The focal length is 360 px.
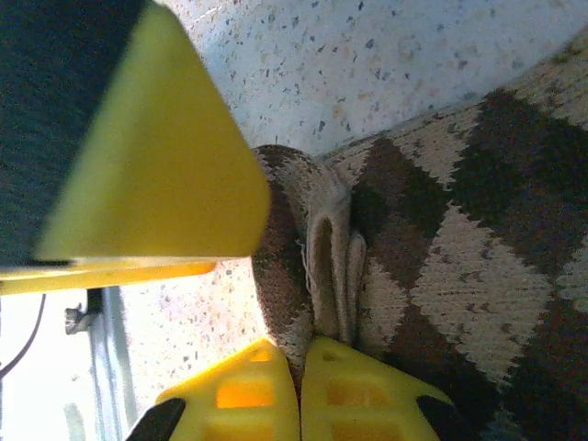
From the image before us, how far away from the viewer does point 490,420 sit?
69 mm

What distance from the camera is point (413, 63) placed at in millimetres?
90

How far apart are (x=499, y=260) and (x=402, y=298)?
22mm

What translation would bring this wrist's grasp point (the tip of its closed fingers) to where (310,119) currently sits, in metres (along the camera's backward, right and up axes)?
(-0.022, 0.004, 0.068)

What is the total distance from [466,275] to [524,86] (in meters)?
0.037

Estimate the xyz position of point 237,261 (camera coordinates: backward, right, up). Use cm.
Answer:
(-14.0, -2.3, -1.4)

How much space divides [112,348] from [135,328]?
44 mm

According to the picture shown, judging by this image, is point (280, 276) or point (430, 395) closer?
point (430, 395)

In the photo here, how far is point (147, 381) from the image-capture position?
7.68 inches

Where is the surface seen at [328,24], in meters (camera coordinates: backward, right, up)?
(-0.112, 0.010, 0.063)

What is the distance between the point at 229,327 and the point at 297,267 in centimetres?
7.0

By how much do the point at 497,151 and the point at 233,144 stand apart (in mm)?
49

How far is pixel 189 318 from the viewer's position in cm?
16.5

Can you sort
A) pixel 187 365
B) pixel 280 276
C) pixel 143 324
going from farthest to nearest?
pixel 143 324, pixel 187 365, pixel 280 276

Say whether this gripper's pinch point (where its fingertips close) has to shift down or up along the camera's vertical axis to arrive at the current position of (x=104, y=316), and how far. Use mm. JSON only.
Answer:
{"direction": "down", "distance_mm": 30}

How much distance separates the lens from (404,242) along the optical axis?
0.080m

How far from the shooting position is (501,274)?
66mm

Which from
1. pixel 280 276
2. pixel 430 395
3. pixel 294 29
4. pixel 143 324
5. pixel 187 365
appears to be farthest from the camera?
pixel 143 324

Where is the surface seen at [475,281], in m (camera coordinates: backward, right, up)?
(-0.069, 0.035, -0.011)

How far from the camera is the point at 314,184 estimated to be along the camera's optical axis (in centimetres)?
9.1

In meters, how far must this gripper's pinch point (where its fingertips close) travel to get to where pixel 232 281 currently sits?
0.057

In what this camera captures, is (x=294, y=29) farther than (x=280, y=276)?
Yes

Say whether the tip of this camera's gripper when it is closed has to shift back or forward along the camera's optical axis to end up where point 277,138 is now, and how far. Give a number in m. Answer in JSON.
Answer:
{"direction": "forward", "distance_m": 0.033}

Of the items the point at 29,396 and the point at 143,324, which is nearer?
the point at 143,324

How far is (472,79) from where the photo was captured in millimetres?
80

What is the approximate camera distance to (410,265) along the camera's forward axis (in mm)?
79
